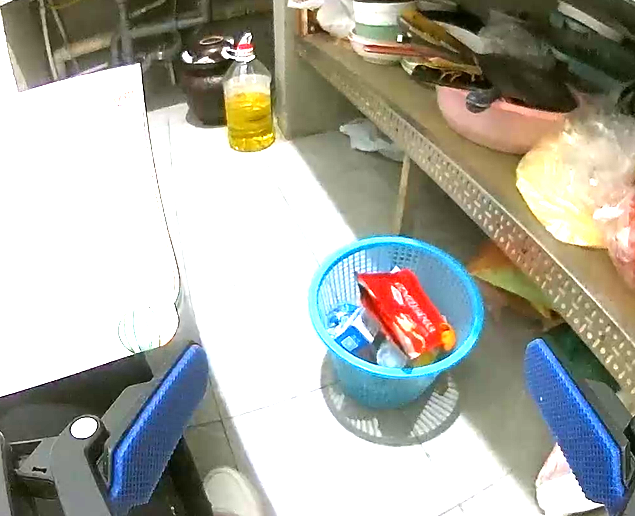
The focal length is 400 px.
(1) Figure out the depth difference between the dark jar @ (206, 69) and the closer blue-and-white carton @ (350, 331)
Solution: 67.8 cm.
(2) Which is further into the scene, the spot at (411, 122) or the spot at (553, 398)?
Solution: The spot at (411, 122).
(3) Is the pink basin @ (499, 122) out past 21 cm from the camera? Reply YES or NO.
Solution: YES.
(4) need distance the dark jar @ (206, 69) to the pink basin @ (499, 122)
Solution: 102.7 cm.
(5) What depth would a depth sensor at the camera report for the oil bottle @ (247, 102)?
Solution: 111.9 cm.
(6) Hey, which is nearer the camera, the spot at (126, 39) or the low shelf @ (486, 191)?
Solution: The low shelf @ (486, 191).
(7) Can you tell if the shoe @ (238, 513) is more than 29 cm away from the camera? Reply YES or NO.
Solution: YES.
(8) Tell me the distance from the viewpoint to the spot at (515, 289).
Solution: 63.7 cm.
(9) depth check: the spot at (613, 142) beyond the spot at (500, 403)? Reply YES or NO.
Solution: NO.
